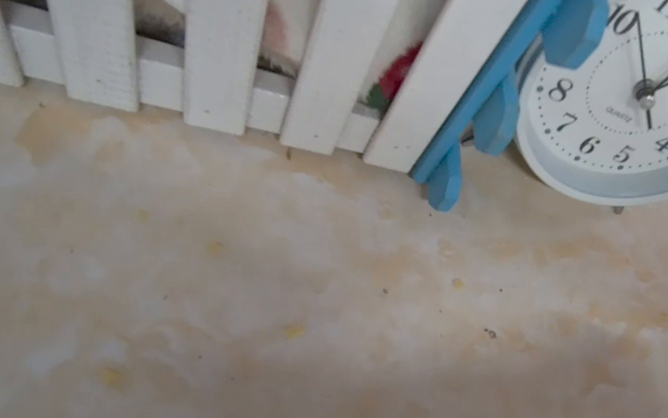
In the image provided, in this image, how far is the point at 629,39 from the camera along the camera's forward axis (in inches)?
6.83

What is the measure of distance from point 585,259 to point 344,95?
0.134m

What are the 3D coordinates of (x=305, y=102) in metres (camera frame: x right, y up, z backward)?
(-0.007, 0.031, -0.181)

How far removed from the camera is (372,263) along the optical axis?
7.65 inches

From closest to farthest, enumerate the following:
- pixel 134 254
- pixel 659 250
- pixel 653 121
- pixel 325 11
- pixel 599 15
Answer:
pixel 599 15 < pixel 325 11 < pixel 134 254 < pixel 653 121 < pixel 659 250

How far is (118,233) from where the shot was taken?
0.175m

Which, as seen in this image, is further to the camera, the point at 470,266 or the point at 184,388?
the point at 470,266

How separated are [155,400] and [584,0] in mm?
152

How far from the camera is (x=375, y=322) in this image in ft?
0.605

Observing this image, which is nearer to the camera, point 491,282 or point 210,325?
point 210,325

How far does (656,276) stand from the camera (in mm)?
234

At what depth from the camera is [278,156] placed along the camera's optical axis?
0.202 metres

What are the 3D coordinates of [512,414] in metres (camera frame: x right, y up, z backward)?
(0.067, -0.072, -0.182)

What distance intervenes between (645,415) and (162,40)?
0.735 feet

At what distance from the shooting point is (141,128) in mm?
193

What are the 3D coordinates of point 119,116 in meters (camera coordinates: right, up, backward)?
(-0.066, 0.026, -0.193)

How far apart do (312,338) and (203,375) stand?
34 millimetres

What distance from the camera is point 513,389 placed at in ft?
0.614

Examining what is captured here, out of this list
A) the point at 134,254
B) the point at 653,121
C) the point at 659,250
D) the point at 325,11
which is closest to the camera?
the point at 325,11

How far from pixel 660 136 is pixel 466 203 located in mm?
84

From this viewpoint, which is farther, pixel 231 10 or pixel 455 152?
pixel 455 152

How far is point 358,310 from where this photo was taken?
0.184 metres

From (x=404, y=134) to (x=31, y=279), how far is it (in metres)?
0.119
